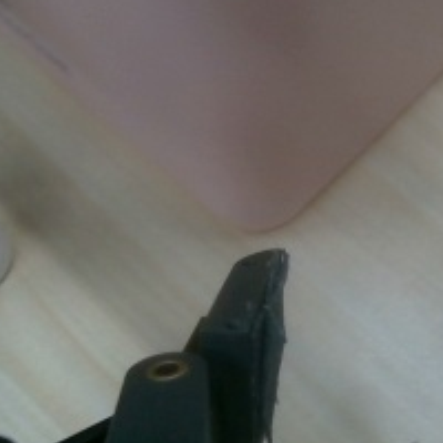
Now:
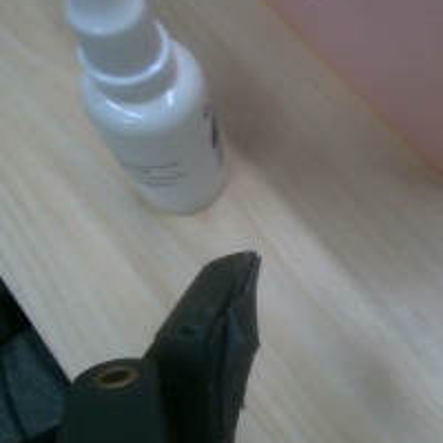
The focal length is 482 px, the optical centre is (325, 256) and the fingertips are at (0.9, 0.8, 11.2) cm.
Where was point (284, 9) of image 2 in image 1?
[65, 86]
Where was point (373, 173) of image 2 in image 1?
[164, 234]
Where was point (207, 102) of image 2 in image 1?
out of view
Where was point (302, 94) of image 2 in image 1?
[92, 164]
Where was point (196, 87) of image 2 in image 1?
out of view
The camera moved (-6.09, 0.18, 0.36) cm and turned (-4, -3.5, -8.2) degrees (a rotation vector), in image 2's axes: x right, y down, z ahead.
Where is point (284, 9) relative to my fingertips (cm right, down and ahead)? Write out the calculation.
Same point in image 1: (65, 86)
Lens distortion: small
Without the rotation = (65, 86) rotated by (4, 3.5, 8.2) degrees = (124, 19)
Parallax in x = 124 - 284 = -160 px
Pixels from centre = 124 - 325 = -201 px
Depth = (focal length * move right - pixels from centre * move ahead) / parallax = (482 * (-6.09) - (-201) * 0.36) / (-160) = (-2935.38 - (-72.36)) / (-160) = -2863.02 / (-160) = 17.9 cm
Right of the camera = (x - centre x) * depth / focal length = (284 - 325) * 17.9 / 482 = -1.5 cm
Down from the camera = (y - centre y) * depth / focal length = (9 - 256) * 17.9 / 482 = -9.2 cm
Offset = (right, down, depth) - fingertips = (-1.5, -9.2, 17.9) - (0.9, 0.8, 11.2) = (-2.4, -10.0, 6.7) cm
Is that point where the fingertips would close? no
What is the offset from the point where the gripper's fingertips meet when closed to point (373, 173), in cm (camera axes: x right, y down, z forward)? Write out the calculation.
Same point in image 1: (164, 234)
Lens distortion: small
Without the rotation = (164, 234) rotated by (4, 3.5, 8.2) degrees = (202, 180)
Parallax in x = 202 - 373 = -171 px
Pixels from centre = 202 - 325 = -123 px
Depth = (focal length * move right - pixels from centre * move ahead) / parallax = (482 * (-6.09) - (-123) * 0.36) / (-171) = (-2935.38 - (-44.28)) / (-171) = -2891.1 / (-171) = 16.9 cm
Right of the camera = (x - centre x) * depth / focal length = (373 - 325) * 16.9 / 482 = 1.7 cm
Down from the camera = (y - centre y) * depth / focal length = (173 - 256) * 16.9 / 482 = -2.9 cm
Offset = (right, down, depth) - fingertips = (1.7, -2.9, 16.9) - (0.9, 0.8, 11.2) = (0.8, -3.7, 5.7) cm
Is that point where the fingertips would close? no
